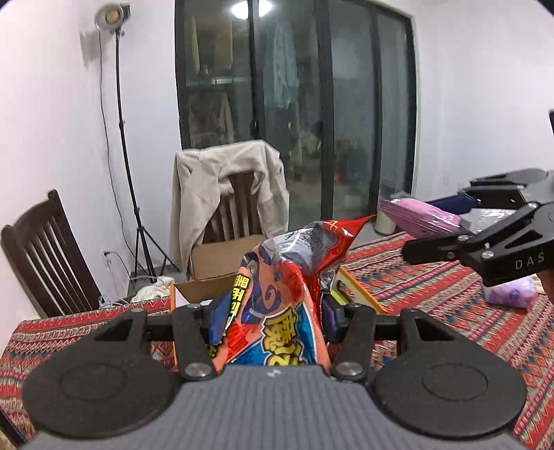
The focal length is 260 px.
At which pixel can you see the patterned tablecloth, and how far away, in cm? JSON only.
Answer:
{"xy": [432, 297], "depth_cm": 47.5}

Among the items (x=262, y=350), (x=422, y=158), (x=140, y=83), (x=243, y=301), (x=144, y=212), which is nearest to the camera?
(x=262, y=350)

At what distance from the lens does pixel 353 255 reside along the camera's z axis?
662mm

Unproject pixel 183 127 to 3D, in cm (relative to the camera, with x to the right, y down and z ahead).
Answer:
(-63.8, -72.0, 162.0)

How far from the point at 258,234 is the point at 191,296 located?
799 mm

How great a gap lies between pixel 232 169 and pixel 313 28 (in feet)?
5.075

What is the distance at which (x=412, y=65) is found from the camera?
2.048 metres

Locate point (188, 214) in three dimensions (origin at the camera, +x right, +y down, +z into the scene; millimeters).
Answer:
(-381, -74, 1094)

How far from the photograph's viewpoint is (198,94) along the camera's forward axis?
161.4 cm

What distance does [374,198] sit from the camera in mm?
2471

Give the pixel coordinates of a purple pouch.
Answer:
(511, 292)

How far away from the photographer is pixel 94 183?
1122 millimetres

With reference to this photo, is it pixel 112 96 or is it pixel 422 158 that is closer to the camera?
pixel 112 96

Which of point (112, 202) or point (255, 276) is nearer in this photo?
point (255, 276)

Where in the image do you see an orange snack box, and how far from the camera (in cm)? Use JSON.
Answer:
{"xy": [360, 292], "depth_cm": 43.3}

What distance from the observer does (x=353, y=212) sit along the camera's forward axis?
98.49 inches

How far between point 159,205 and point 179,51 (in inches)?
42.41

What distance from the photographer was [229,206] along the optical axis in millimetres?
1203

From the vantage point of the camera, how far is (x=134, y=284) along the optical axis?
1638 millimetres

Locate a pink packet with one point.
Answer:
[422, 216]

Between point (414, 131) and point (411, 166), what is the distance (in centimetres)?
40.6
